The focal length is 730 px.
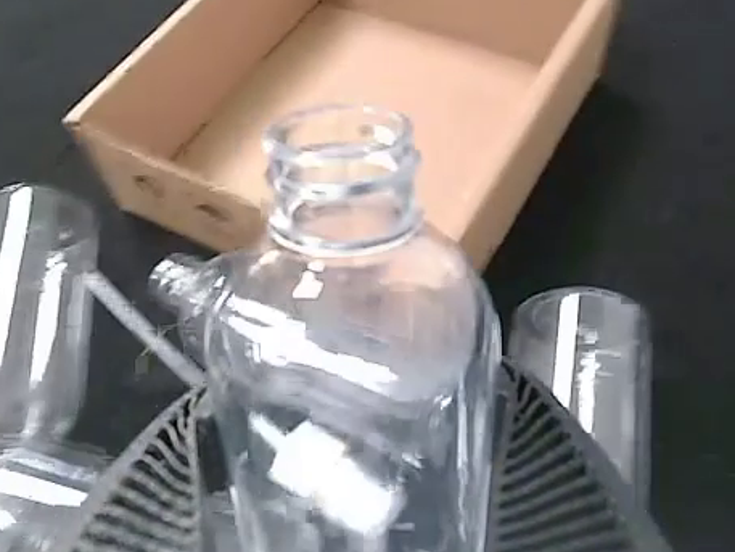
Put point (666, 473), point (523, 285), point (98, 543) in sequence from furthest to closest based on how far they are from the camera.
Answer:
1. point (523, 285)
2. point (666, 473)
3. point (98, 543)

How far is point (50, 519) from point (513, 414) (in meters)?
0.145

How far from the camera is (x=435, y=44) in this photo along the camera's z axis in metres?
0.316

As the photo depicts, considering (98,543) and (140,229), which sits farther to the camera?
(140,229)

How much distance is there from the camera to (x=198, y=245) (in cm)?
27.8

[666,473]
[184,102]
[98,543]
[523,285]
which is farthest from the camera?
[184,102]

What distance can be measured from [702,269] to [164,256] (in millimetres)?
194

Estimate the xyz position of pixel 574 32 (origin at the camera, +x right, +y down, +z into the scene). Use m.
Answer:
(0.071, -0.083, 0.250)

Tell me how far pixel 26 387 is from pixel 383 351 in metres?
0.161

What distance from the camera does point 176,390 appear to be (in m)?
0.249

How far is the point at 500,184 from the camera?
228 mm

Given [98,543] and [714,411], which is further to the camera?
[714,411]

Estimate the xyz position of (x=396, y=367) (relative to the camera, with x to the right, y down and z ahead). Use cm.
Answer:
(0.4, 1.4, 10.9)

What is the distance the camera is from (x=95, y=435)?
0.807ft

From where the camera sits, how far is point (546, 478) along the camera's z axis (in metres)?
0.099

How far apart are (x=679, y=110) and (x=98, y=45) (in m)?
0.255

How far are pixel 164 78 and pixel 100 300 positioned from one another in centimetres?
9.0

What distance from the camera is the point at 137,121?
0.280m

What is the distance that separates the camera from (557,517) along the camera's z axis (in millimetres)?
93

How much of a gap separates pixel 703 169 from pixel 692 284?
50 mm

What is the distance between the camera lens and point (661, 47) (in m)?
0.304

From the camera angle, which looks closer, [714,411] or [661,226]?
[714,411]

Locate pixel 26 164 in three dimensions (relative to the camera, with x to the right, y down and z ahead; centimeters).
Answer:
(-14.1, -4.6, 30.7)
